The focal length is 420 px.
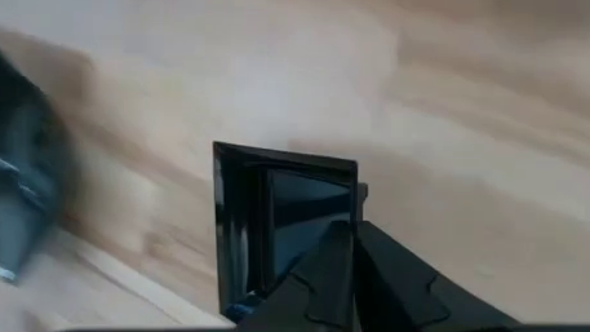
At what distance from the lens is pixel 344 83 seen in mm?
143

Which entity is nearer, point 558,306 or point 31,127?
point 558,306

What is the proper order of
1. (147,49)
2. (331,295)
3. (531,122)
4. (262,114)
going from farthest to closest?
(147,49) > (262,114) > (531,122) > (331,295)

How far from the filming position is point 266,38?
15.5cm

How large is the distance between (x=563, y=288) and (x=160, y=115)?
16.1cm

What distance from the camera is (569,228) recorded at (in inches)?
4.55

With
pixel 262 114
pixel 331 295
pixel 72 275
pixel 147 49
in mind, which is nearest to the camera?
pixel 331 295

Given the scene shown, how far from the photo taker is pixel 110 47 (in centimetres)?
19.2

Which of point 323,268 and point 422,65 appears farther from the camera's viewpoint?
point 422,65

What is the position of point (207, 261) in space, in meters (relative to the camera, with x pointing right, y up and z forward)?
(-0.036, -0.040, 0.177)

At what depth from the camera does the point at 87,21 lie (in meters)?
0.20

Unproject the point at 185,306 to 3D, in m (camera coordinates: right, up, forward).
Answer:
(-0.047, -0.061, 0.184)

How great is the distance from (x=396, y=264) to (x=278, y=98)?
0.09 metres

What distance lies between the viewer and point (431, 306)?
6.1 cm

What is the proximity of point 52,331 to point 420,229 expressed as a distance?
0.21 metres

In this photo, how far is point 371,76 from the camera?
0.14 metres

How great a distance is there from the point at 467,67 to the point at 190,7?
0.11 meters

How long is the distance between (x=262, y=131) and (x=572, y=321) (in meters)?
0.12

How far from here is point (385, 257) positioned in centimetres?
8.0

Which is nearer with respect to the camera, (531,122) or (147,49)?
(531,122)

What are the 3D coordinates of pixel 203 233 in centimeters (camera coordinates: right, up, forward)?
(-3.8, -2.8, 17.6)

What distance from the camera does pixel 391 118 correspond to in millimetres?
137
